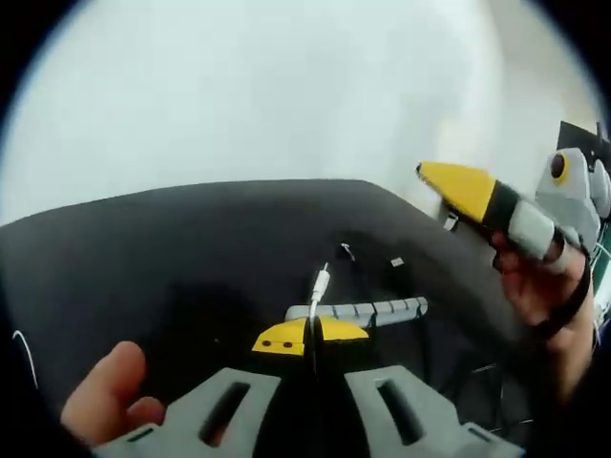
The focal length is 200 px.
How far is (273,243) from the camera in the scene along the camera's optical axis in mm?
191

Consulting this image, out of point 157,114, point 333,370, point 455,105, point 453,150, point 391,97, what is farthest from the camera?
point 453,150

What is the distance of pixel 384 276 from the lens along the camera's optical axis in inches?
7.36

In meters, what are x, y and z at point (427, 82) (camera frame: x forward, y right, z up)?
(0.387, 0.335, 0.420)

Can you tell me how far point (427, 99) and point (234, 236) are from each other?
61.9cm

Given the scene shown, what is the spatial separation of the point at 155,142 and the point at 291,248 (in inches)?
9.16

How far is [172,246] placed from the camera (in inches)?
5.91

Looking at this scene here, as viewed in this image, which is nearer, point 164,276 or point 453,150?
point 164,276

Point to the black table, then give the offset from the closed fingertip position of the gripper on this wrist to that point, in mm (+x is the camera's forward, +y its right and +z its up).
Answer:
(172, 258), offset (16, -113, 27)

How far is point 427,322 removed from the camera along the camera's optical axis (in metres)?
0.143

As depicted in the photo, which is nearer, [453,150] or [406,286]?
[406,286]

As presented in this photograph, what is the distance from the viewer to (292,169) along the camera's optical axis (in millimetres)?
350

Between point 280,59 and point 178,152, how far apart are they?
0.657 feet

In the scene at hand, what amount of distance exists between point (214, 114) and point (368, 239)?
0.869 ft

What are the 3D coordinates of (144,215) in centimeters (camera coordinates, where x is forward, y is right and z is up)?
(17.3, -18.8, 1.7)

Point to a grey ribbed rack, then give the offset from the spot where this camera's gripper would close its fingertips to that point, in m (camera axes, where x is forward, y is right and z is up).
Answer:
(367,309), offset (0.011, 0.044, -0.008)

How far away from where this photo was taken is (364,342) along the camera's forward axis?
7.7cm

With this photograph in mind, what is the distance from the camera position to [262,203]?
9.95 inches

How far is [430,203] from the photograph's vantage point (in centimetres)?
81.5
